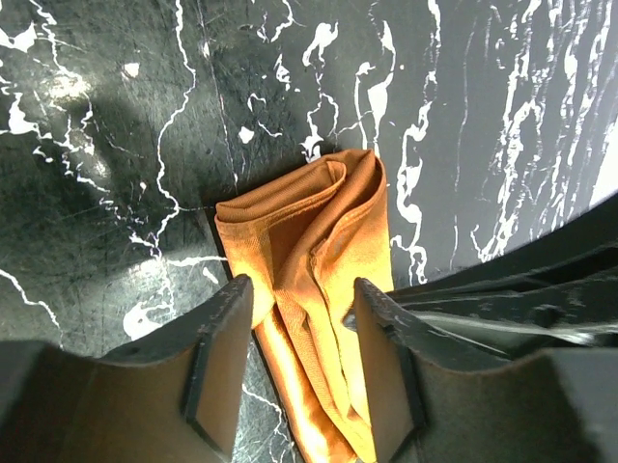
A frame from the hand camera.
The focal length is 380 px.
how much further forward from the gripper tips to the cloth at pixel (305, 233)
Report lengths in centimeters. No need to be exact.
Roughly 2 cm

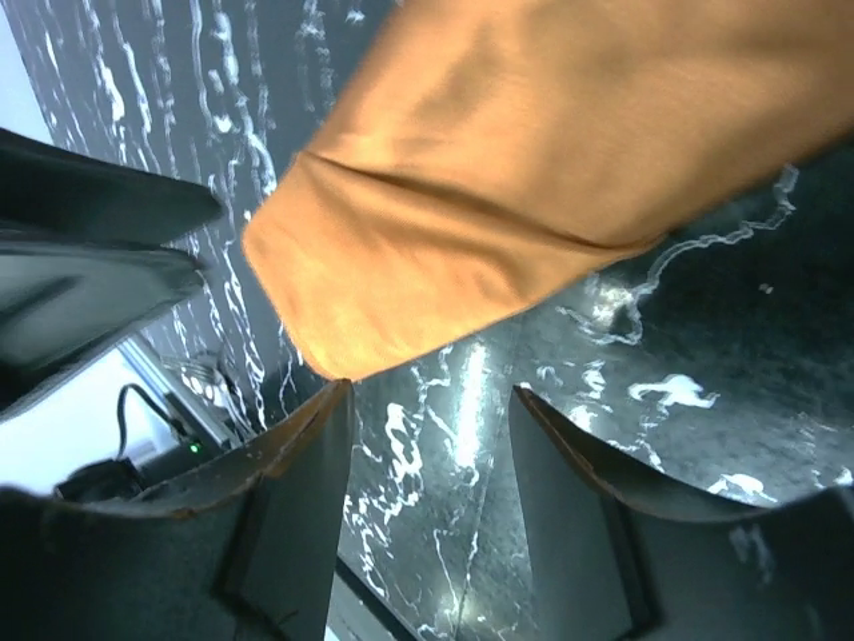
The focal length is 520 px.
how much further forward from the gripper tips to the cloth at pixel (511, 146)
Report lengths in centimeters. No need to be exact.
Roughly 4 cm

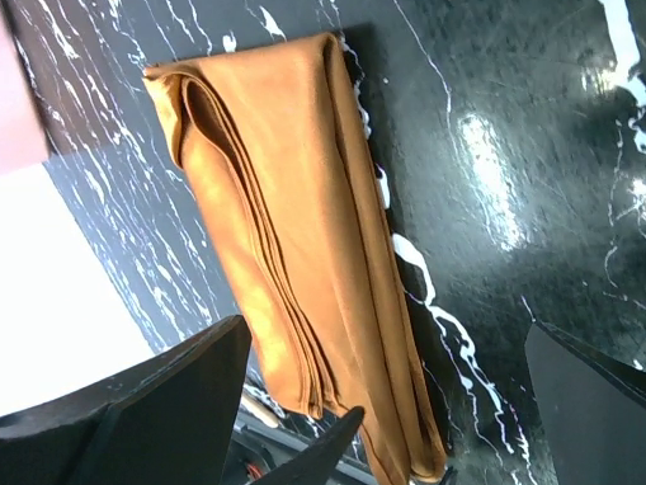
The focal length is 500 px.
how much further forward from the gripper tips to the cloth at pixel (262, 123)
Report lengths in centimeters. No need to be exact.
Roughly 12 cm

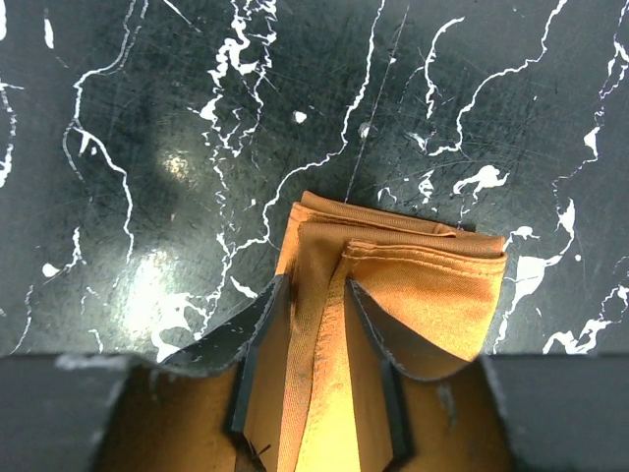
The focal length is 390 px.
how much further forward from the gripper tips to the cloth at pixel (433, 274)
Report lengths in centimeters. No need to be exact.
Roughly 1 cm

